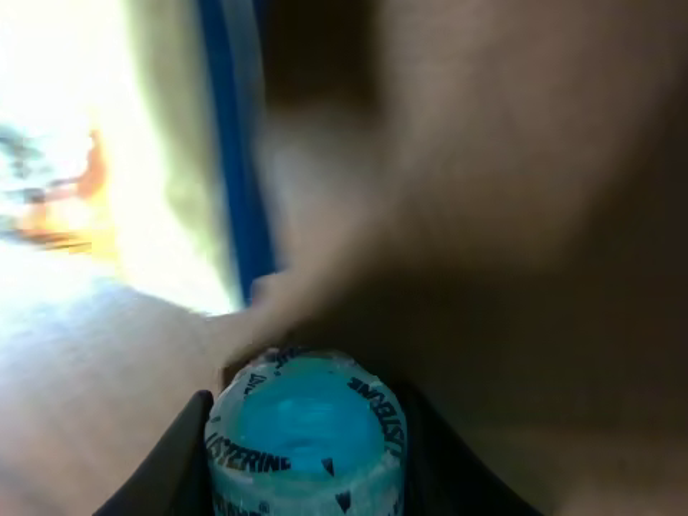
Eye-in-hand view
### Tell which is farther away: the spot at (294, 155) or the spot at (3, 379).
The spot at (3, 379)

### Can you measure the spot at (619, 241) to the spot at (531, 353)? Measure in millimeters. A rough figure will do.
26 mm

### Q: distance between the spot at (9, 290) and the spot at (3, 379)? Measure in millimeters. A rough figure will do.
26 mm

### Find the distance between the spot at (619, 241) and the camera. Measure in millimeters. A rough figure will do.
85 mm

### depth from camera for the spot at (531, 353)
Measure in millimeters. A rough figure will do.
95 mm

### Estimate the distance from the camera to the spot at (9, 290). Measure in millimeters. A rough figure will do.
92 mm

